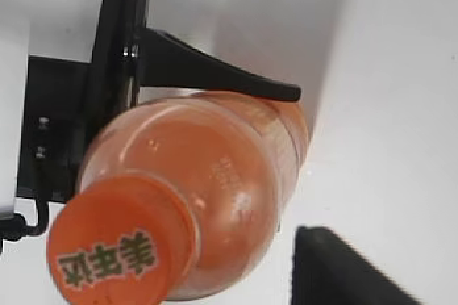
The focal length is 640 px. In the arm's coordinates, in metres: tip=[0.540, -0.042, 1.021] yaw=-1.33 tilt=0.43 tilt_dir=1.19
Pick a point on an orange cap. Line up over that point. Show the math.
Orange cap: at (124, 241)
Going straight down, the gripper lands at: (162, 257)
Error right in the image ≈ -0.008 m
Error up in the image ≈ 0.003 m
Image right, in the arm's axes = (cos(yaw), sin(yaw)) = (cos(-1.33), sin(-1.33)) = (0.238, -0.971)
Image up, in the arm's axes = (-sin(yaw), cos(yaw)) = (0.971, 0.238)
Move = error right × image right + error up × image up = -0.008 × (0.238, -0.971) + 0.003 × (0.971, 0.238) = (0.001, 0.008) m
New position = tip + move = (0.540, -0.042) + (0.001, 0.008) = (0.541, -0.034) m
Distance to move = √(0.001² + 0.008²) = 0.008 m
Lined up before the move (within 0.02 m)? 0.008 < 0.02, so yes
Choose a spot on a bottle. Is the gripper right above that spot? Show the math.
Bottle: at (188, 180)
Going straight down, the gripper lands at: (162, 257)
Error right in the image ≈ -0.002 m
Error up in the image ≈ 0.010 m
Image right, in the arm's axes = (cos(yaw), sin(yaw)) = (cos(-1.33), sin(-1.33)) = (0.238, -0.971)
Image up, in the arm's axes = (-sin(yaw), cos(yaw)) = (0.971, 0.238)
Move = error right × image right + error up × image up = -0.002 × (0.238, -0.971) + 0.010 × (0.971, 0.238) = (0.009, 0.004) m
New position = tip + move = (0.540, -0.042) + (0.009, 0.004) = (0.549, -0.038) m
Distance to move = √(0.009² + 0.004²) = 0.010 m
Lined up (within 0.02 m)? 0.010 < 0.02, so yes
